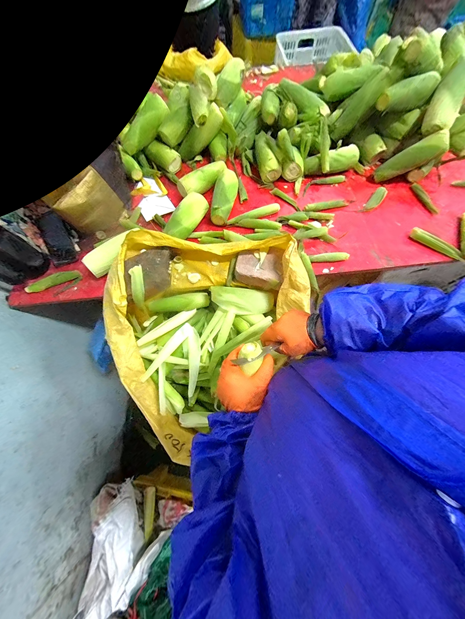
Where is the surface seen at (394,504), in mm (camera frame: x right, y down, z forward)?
(100, 121, 129)

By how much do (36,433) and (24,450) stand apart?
0.147 ft

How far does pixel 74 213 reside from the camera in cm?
55.3

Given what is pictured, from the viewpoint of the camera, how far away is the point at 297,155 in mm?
696

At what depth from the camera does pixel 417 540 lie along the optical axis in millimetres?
115

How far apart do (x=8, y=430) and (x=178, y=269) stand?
2.138 feet

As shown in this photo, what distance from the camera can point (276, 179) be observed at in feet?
2.358

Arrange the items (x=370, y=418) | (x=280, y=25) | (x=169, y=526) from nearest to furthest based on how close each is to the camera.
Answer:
(x=370, y=418) → (x=169, y=526) → (x=280, y=25)

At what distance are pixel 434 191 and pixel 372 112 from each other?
1.067ft

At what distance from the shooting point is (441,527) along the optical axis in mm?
110

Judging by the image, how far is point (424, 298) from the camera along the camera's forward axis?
0.299 metres

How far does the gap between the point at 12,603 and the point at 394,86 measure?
175.4 cm

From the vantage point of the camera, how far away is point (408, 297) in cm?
31.8

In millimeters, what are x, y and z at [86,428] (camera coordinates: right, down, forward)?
(-613, 503, 877)

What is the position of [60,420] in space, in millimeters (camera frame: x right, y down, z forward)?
(-620, 401, 750)

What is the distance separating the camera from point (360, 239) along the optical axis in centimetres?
63.2

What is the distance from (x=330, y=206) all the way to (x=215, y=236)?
1.282ft

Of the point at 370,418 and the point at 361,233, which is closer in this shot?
the point at 370,418

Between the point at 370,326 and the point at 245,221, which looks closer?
the point at 370,326

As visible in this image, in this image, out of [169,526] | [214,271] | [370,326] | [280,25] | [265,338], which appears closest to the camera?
[370,326]

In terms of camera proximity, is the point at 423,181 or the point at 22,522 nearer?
the point at 22,522

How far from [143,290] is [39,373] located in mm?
494

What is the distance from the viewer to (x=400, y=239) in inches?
24.74
